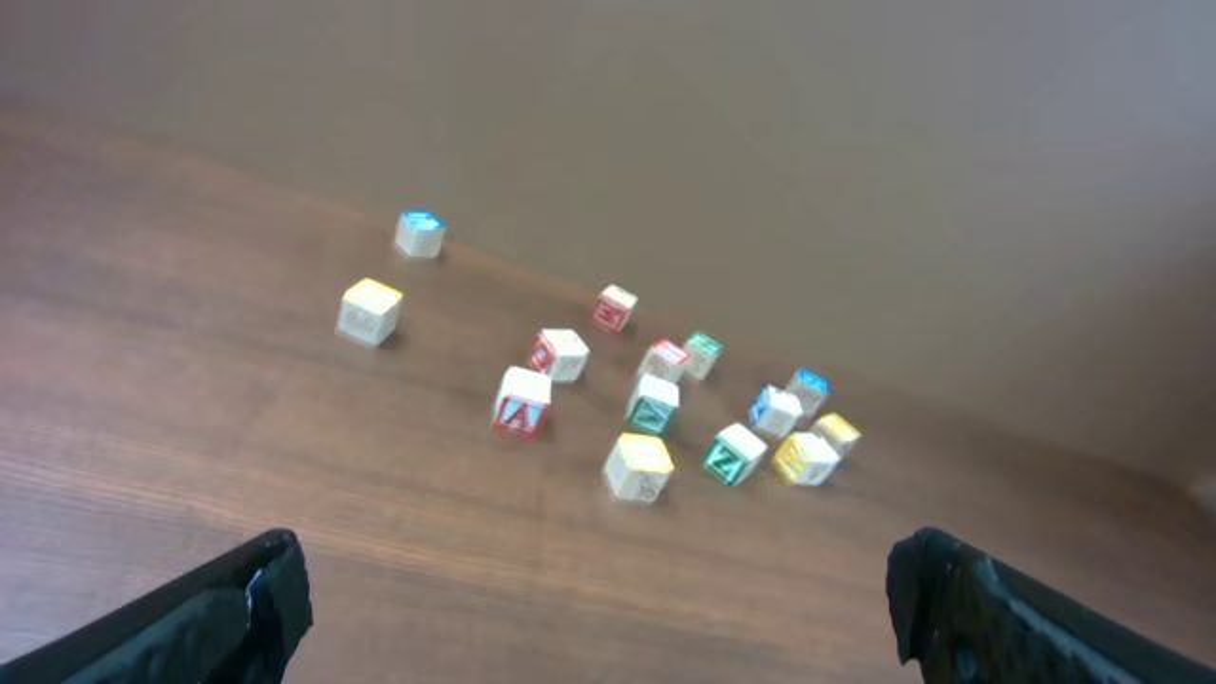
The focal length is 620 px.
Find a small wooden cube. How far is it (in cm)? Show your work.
Position in the image: (369, 312)
Edge pixels: (357, 341), (380, 284)
Apparent size = sqrt((380 - 357)^2 + (341 - 284)^2) = 61 px
True size ≈ 4.1 cm
Distance from the camera = focal length * true size / apparent size = 620 * 4.1 / 61 = 41.7 cm
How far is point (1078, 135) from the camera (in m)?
0.59
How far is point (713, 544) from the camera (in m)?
0.38
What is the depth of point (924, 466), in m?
0.60
